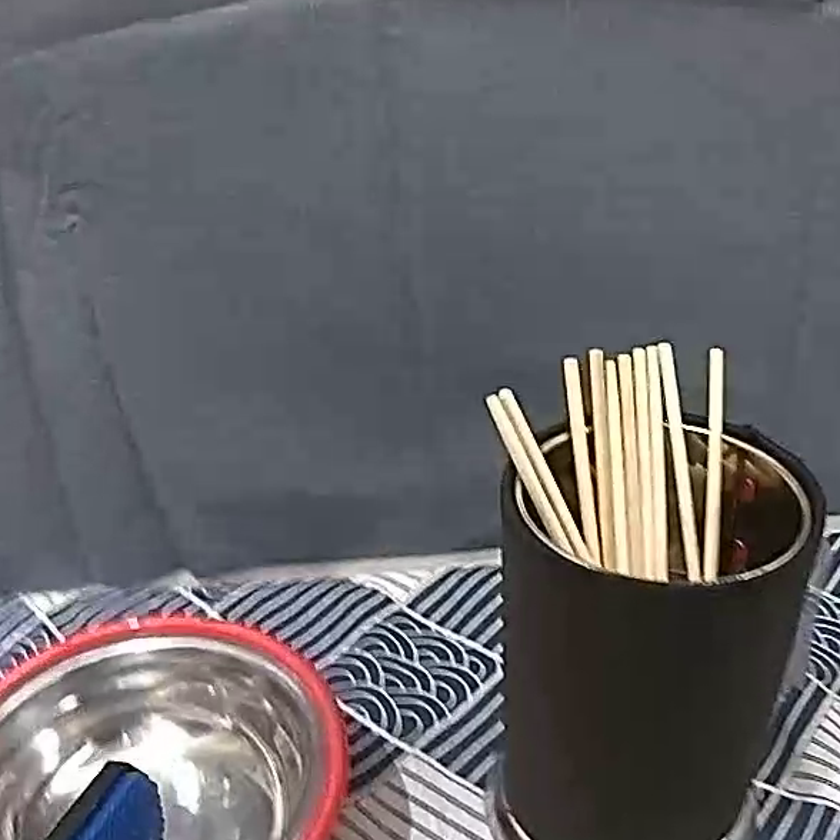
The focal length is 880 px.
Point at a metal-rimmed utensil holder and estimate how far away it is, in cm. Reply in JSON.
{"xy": [637, 686], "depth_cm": 26.9}
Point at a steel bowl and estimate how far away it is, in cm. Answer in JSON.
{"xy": [216, 712], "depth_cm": 36.6}
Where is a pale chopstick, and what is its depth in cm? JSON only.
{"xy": [676, 427], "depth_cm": 32.1}
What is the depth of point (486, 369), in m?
0.444
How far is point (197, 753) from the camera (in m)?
0.362
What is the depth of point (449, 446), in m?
0.468
